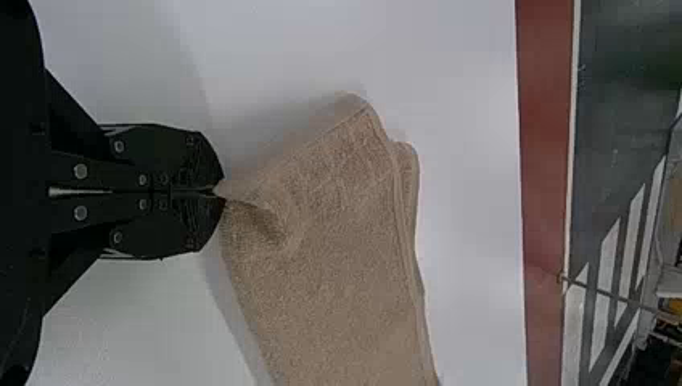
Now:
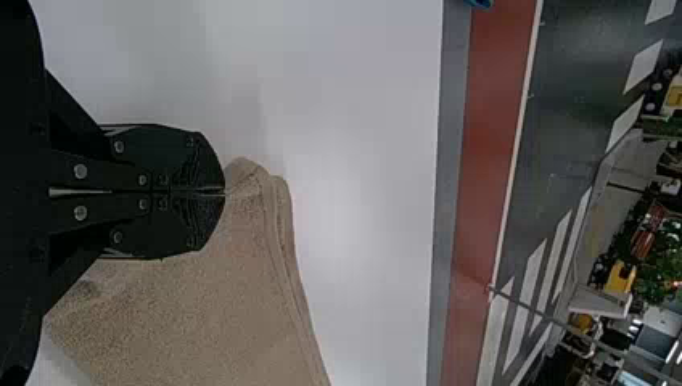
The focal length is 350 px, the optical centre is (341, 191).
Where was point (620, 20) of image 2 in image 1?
out of view
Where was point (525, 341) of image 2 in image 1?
[610, 334]
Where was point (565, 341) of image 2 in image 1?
[658, 331]
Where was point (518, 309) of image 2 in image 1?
[598, 298]
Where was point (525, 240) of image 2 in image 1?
[595, 223]
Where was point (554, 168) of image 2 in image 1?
[617, 141]
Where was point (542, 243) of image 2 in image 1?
[616, 224]
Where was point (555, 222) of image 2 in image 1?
[628, 200]
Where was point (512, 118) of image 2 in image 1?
[564, 94]
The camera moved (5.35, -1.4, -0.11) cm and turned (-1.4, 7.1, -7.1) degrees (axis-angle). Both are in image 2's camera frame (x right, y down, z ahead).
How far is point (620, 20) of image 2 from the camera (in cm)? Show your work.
Match in image 1: out of view, so can't triangulate
Estimated depth ≈ 378.8 cm
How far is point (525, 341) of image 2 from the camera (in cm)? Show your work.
Match in image 1: (610, 334)
Lens distortion: small
Without the rotation = (610, 334) rotated by (1.4, -7.1, 7.1) degrees = (528, 340)
Disparity in x = 528 - 525 = 3 px, too small to triangulate
Estimated depth ≈ 531.5 cm
